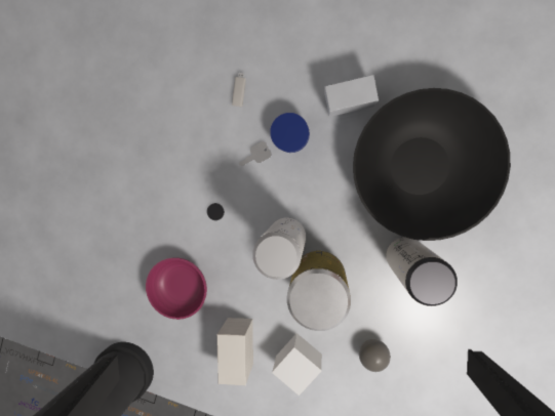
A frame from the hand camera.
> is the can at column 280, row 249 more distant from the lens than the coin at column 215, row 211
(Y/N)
N
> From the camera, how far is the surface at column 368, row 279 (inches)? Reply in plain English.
In this image, the depth of the surface at column 368, row 279 is roughly 21.3 in.
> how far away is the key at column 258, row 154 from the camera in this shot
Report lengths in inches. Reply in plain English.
The camera is separated from the key at column 258, row 154 by 21.2 in.
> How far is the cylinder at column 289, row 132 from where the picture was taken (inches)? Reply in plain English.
The cylinder at column 289, row 132 lies at roughly 19.9 in from the camera.
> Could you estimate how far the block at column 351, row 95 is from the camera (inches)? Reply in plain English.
The camera sees the block at column 351, row 95 at a depth of 18.6 in.
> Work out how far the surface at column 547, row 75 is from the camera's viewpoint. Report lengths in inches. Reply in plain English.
Measured from the camera, the surface at column 547, row 75 is 19.3 in away.
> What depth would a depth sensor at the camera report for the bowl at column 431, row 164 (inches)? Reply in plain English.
From the lens, the bowl at column 431, row 164 is about 20.2 in away.
